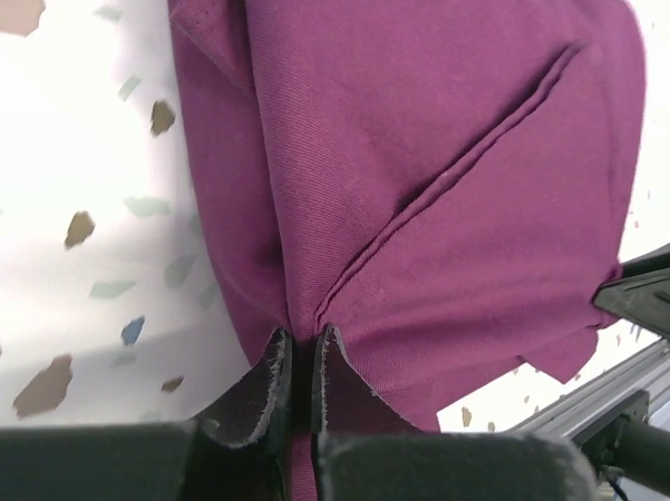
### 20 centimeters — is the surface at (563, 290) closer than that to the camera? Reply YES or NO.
NO.

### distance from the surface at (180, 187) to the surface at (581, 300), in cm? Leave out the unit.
25.1

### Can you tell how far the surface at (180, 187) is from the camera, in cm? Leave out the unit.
16.4

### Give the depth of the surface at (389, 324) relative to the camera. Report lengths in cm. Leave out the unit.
18.1

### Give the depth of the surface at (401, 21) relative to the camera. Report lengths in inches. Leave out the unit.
7.2

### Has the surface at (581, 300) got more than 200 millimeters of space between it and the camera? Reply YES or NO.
YES.

